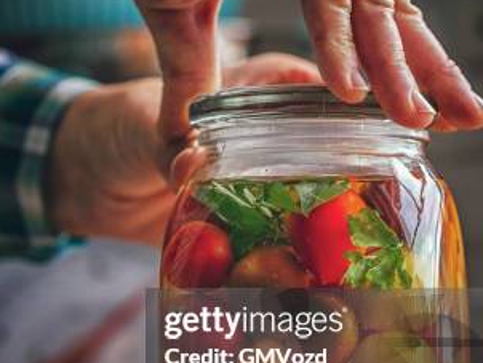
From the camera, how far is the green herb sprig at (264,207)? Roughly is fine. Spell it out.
eighty-three centimetres
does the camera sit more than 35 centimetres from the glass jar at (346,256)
yes
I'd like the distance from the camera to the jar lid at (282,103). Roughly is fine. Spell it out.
eighty-five centimetres
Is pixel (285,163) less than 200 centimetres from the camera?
yes
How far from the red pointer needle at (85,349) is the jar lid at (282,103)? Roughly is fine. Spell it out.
seventy-five centimetres
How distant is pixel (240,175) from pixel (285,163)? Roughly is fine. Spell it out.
two centimetres
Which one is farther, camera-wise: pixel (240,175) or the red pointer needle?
the red pointer needle
